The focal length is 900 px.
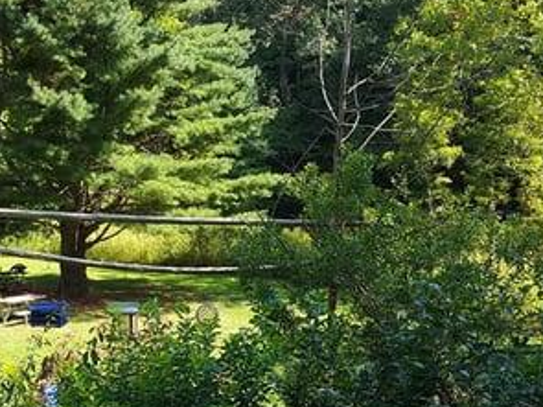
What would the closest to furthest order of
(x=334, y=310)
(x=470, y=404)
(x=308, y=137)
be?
(x=470, y=404) < (x=334, y=310) < (x=308, y=137)

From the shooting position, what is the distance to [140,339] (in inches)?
161

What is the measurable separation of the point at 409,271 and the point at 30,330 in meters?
9.85

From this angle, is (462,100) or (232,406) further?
(462,100)

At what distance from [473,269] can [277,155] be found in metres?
22.2

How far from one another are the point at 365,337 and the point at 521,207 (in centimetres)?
1372

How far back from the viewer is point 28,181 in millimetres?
15198

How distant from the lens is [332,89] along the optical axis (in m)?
27.3

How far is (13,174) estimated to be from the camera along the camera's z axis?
14978mm

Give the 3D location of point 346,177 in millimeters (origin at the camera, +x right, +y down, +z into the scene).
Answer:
(405, -139, 4891)

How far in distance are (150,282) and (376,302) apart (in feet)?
54.4

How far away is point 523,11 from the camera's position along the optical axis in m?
15.9

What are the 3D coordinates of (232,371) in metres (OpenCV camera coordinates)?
(-0.14, 0.60, 3.21)

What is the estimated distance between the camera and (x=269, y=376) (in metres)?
3.11

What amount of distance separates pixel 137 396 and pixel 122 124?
1204cm

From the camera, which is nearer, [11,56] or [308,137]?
[11,56]

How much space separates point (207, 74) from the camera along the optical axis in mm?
17277

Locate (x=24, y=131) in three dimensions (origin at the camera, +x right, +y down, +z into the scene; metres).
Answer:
(-4.08, -1.19, 14.75)

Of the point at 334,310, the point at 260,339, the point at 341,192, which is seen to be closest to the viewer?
the point at 260,339

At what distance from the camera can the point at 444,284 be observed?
11.7 ft

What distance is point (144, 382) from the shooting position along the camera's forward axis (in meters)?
3.33

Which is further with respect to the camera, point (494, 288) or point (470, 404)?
point (494, 288)

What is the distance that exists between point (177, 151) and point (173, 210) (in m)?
1.69
